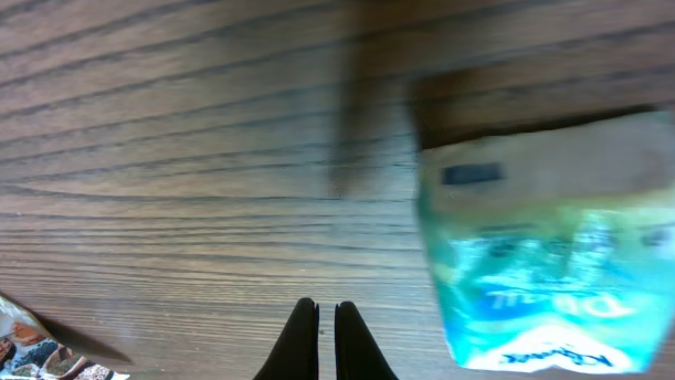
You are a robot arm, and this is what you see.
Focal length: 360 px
I need the actual distance from the spot at (x=497, y=208) to the spot at (x=33, y=103), not the on-screen one. (Unit: millimetres) 119 millimetres.
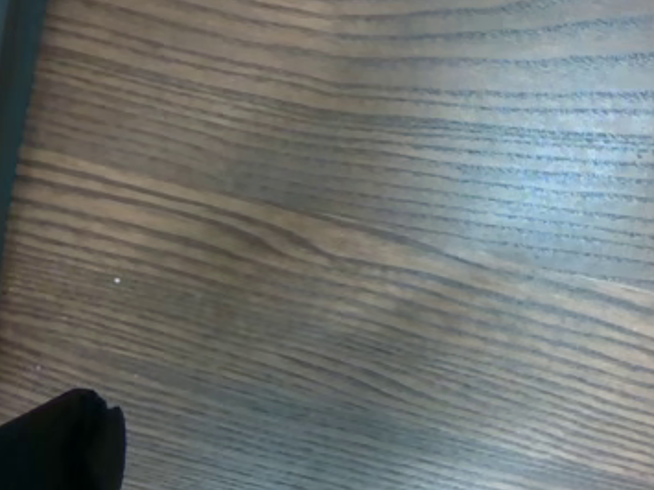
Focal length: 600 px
I need the actual distance from the spot at (x=564, y=35) to the spot at (x=164, y=441), not the on-screen one. (Unit: millimetres) 223 millimetres.
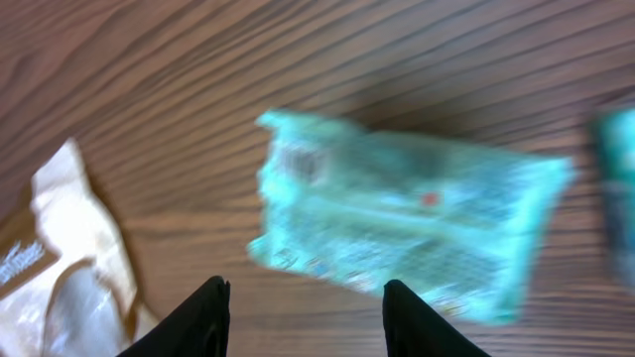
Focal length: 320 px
I need the actual distance from the spot at (x=184, y=211) to the spot at (x=142, y=96), not the on-screen one. (Unit: millimetres) 72 millimetres.
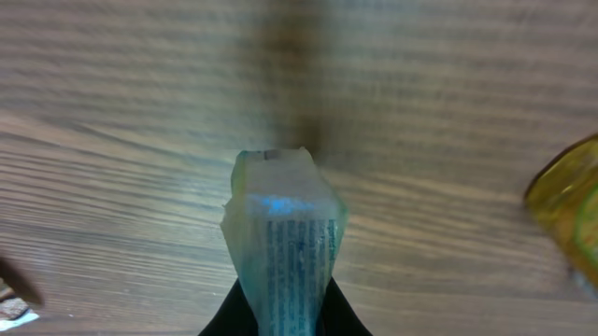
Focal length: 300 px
I need the actual distance from the spot at (x=426, y=299) to the spot at (x=524, y=163), not the on-screen one. (Unit: millimetres) 116 millimetres.
